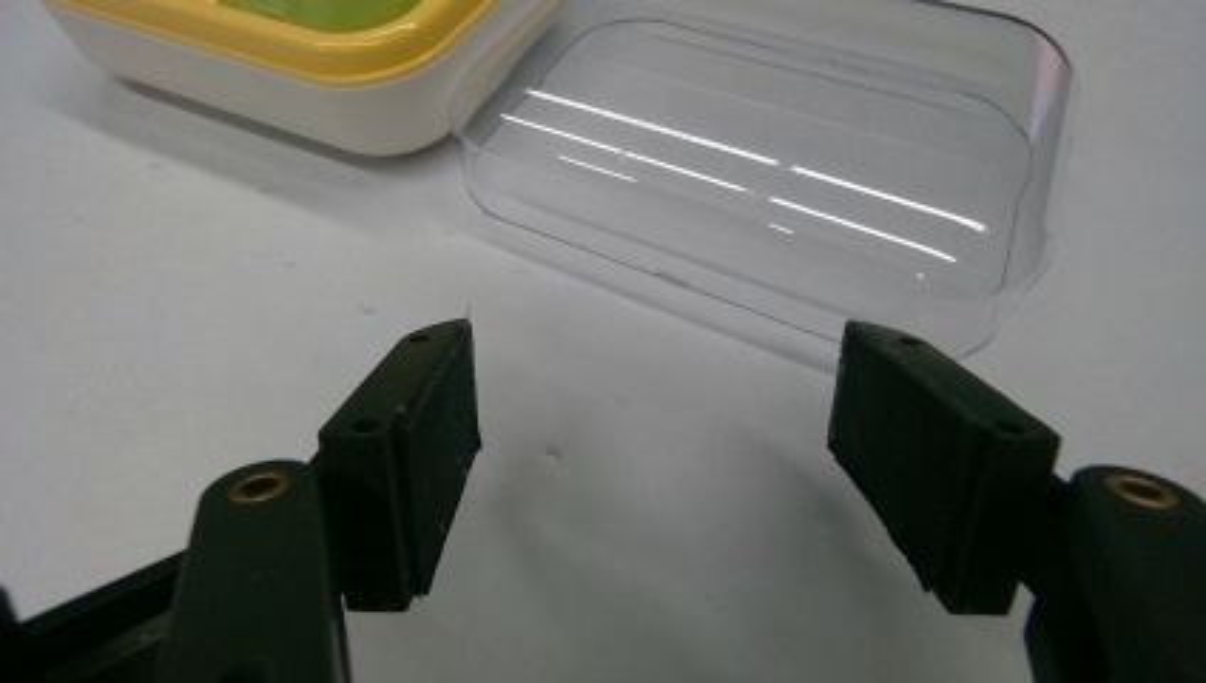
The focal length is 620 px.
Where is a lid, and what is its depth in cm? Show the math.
Pixel: (786, 160)
Endpoints: (456, 127), (1047, 190)
Size in pixels = sqrt((1047 - 456)^2 + (190 - 127)^2) = 594 px
Actual size: about 14.8 cm
Depth = focal length * actual size / size in pixels = 620 * 14.8 / 594 = 15.4 cm
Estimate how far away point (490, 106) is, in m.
0.167
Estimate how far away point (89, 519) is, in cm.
11.4
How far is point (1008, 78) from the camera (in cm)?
17.1
